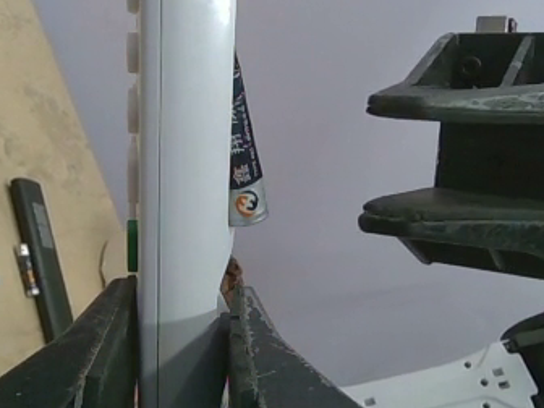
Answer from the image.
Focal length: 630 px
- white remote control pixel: (183, 42)
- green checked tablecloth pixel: can't see any green checked tablecloth
